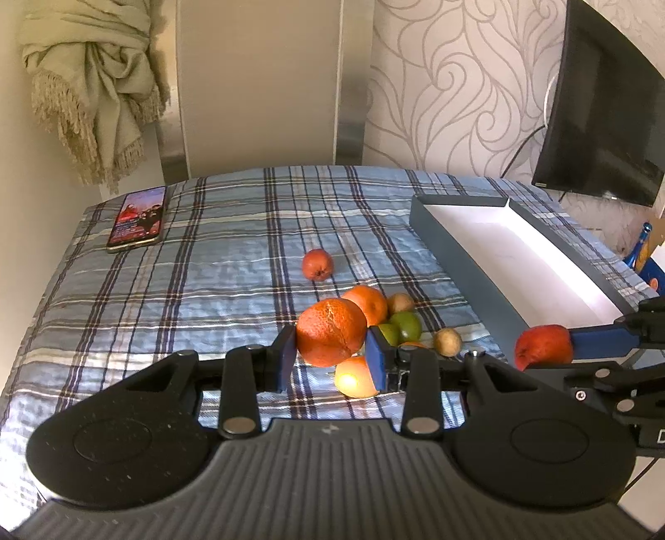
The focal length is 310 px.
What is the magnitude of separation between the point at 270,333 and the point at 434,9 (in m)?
0.656

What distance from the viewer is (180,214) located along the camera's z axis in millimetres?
396

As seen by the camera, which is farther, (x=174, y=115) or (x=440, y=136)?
(x=440, y=136)

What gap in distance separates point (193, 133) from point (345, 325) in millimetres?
516

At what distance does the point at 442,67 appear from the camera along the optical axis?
20.88 inches

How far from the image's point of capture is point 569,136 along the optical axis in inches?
22.05

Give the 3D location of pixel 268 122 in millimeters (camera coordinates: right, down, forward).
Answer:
(-114, -251, 516)

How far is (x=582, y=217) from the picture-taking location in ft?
2.766

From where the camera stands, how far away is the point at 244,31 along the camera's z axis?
0.406 metres

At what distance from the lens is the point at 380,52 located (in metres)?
0.502

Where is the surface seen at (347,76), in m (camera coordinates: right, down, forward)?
(0.028, -0.325, 0.479)

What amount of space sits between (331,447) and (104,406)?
0.180 ft

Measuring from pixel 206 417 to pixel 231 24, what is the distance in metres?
0.557

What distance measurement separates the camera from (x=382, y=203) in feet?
1.455

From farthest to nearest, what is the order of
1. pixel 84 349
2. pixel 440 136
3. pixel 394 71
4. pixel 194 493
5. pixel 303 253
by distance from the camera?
1. pixel 440 136
2. pixel 394 71
3. pixel 303 253
4. pixel 84 349
5. pixel 194 493

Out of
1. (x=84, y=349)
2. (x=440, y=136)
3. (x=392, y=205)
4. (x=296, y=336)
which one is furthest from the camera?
(x=440, y=136)

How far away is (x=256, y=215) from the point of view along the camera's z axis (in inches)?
15.59

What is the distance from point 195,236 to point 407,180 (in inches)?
13.28

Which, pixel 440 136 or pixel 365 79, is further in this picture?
pixel 440 136

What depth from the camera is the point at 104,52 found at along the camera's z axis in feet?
0.951

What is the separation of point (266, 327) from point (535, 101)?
80.6 centimetres

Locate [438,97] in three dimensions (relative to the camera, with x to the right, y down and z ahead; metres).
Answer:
(0.230, -0.351, 0.572)
